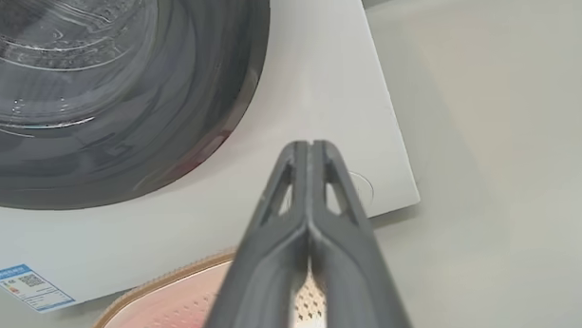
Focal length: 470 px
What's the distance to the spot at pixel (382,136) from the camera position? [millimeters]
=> It's about 543 millimeters away.
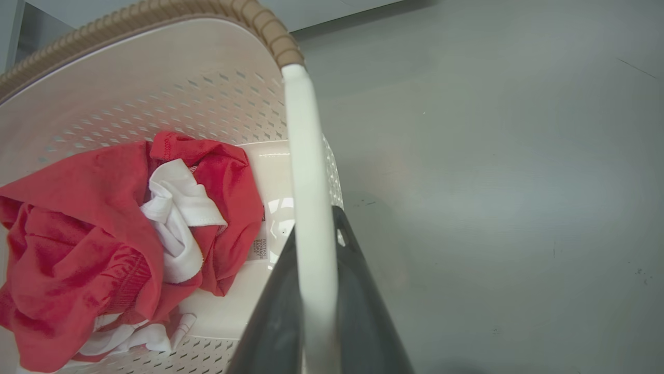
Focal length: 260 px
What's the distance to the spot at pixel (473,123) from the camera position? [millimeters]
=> It's about 351 millimeters away.
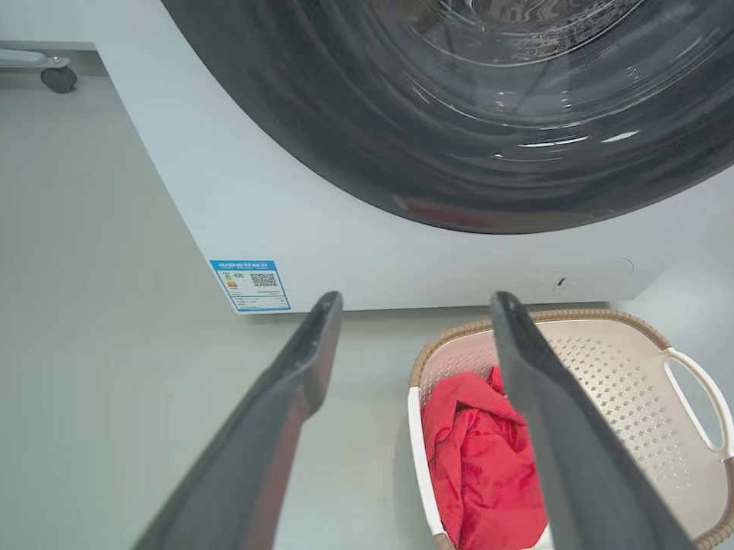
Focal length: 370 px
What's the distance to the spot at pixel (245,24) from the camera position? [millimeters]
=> It's about 227 millimeters away.
